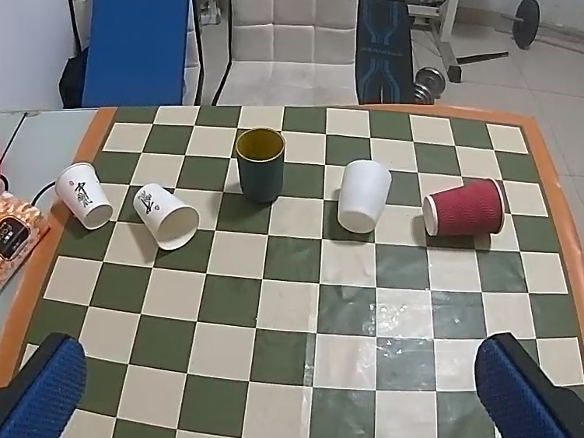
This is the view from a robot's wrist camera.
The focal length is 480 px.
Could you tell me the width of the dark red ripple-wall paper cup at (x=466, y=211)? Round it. around 7cm
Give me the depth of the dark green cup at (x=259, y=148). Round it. around 72cm
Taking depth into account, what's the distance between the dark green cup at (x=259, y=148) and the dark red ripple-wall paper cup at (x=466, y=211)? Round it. around 32cm
